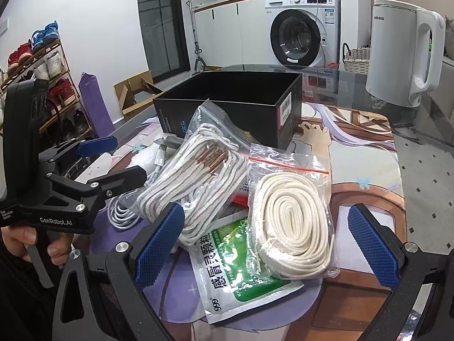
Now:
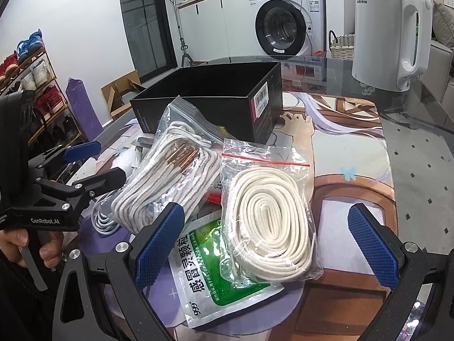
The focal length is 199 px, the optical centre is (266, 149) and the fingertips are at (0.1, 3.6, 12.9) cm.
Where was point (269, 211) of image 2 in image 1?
[293, 213]
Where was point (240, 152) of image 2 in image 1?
[265, 157]
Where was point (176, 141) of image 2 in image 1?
[207, 142]
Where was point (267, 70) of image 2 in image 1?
[291, 80]
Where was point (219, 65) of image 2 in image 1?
[243, 72]
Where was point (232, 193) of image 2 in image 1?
[259, 195]
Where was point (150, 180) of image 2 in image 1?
[179, 178]
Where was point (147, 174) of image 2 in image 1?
[177, 172]
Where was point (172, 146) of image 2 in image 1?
[202, 147]
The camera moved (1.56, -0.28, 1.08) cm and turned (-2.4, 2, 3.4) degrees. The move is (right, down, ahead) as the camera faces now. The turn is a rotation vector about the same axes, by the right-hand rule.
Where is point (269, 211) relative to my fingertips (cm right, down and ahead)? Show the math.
Same point in image 1: (293, 213)
Lens distortion: small
Corrected for the turn = (293, 213) rotated by (2.4, -2, -3.4) degrees = (289, 202)
Disparity in x = 289 - 269 = 20 px
Pixels from centre = 289 - 266 = 23 px
Depth = (focal length × move right - pixels from centre × move ahead) / disparity = (199 × 1.56 - 23 × 1.08) / 20 = (310.44 - 24.84) / 20 = 285.6 / 20 = 14.3 cm
Right of the camera = (x - centre x) × depth / focal length = (269 - 266) × 14.3 / 199 = 0.2 cm
Down from the camera = (y - centre y) × depth / focal length = (211 - 149) × 14.3 / 199 = 4.5 cm
From the fingertips = (right, down, depth) - fingertips = (0.2, 4.5, 14.3) - (0.1, 3.6, 12.9) = (0.1, 0.9, 1.4) cm
Between the fingers? maybe
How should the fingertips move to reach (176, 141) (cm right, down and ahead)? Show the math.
Same point in image 1: (207, 142)
Lens distortion: too large to triangulate
Estimated depth ≈ 14.0 cm
Right of the camera ≈ -6.8 cm
Down from the camera ≈ -0.6 cm
From the fingertips = (right, down, depth) - fingertips = (-6.8, -0.6, 14.0) - (0.1, 3.6, 12.9) = (-6.9, -4.2, 1.1) cm
Between the fingers? no
